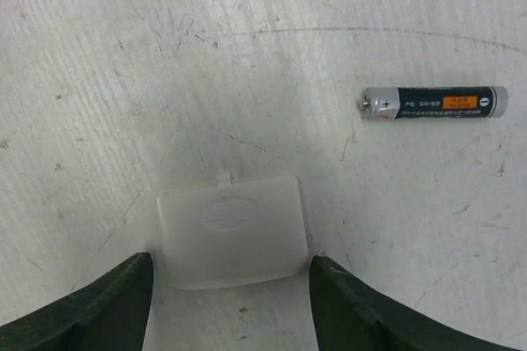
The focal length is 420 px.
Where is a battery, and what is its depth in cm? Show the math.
Location: (383, 104)
Endpoints: (361, 104), (507, 102)
Span in pixels = sqrt((507 - 361)^2 + (104 - 102)^2) = 146 px
Actual span ≈ 4.4 cm
Depth = focal length * actual span / span in pixels = 420 * 4.4 / 146 = 12.7 cm
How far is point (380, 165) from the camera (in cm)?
14.2
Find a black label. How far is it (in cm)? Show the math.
Location: (436, 102)
Endpoints: (400, 102), (494, 102)
Span in pixels = 494 - 400 = 94 px
Actual span ≈ 2.8 cm
Depth = focal length * actual span / span in pixels = 420 * 2.8 / 94 = 12.5 cm
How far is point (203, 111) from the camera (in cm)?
13.8
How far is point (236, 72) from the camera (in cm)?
13.5
